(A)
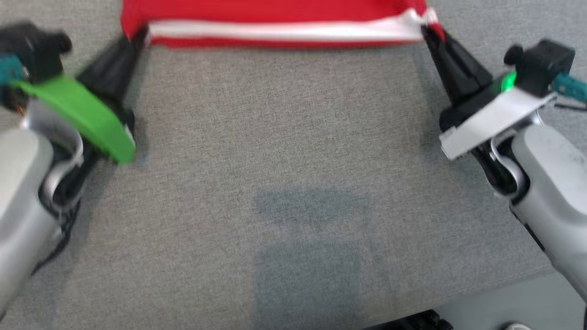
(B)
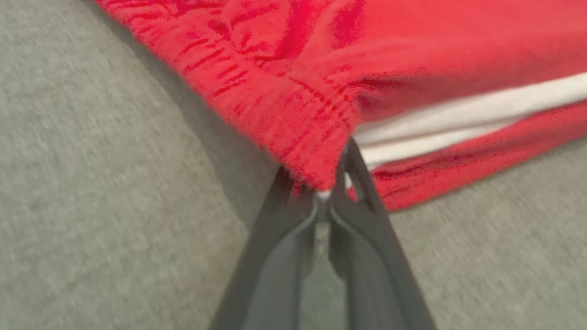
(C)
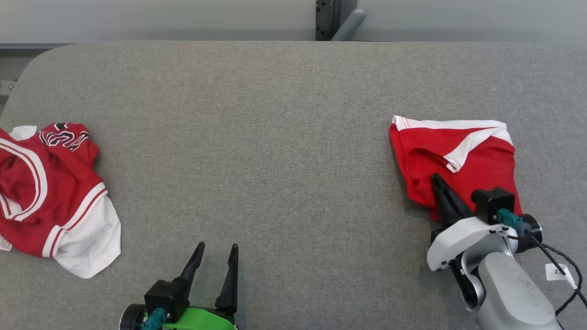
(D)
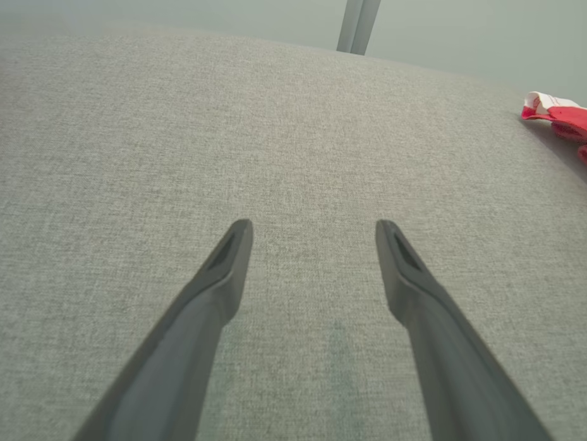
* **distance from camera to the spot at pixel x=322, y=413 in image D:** 0.12 m
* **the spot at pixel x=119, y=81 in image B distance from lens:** 0.13 m
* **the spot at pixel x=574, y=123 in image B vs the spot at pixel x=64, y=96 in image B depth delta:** 0.02 m
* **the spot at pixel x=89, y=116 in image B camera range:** 0.12 m
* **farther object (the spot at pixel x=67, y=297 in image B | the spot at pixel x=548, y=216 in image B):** the spot at pixel x=548, y=216 in image B
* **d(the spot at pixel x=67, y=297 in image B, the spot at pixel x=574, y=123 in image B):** 0.16 m
